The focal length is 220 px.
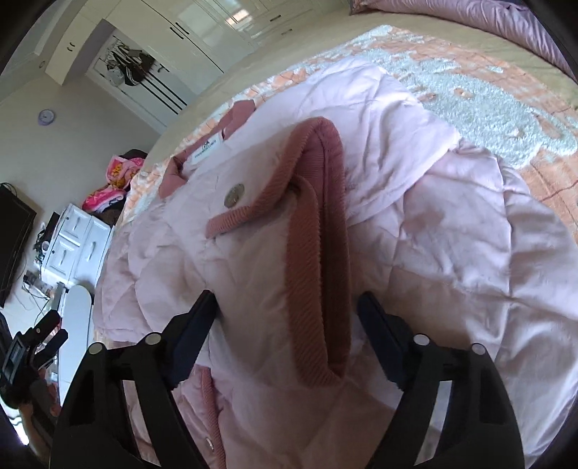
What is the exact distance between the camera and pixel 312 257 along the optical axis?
0.084m

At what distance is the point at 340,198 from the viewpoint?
0.345 feet

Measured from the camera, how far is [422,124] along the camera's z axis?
11.1 cm

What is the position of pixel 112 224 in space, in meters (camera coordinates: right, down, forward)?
(-1.305, -0.094, 1.275)

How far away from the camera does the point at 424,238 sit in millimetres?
104

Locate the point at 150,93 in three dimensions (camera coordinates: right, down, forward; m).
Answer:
(-1.868, -1.968, 2.130)

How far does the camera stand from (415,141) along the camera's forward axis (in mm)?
111

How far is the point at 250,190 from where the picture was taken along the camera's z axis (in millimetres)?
108

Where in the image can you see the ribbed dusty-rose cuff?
[322,231]

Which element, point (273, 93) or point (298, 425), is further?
point (273, 93)

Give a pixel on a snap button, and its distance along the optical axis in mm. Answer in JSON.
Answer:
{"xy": [234, 194], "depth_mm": 117}

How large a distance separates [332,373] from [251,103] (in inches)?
14.38

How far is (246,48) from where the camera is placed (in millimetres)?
1629

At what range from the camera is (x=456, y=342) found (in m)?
0.071

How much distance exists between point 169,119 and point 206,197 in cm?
339.0

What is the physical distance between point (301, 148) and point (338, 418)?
140 mm

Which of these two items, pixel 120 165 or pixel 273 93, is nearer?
pixel 273 93

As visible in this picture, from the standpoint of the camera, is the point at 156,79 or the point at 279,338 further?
the point at 156,79

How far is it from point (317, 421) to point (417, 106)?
21.2cm
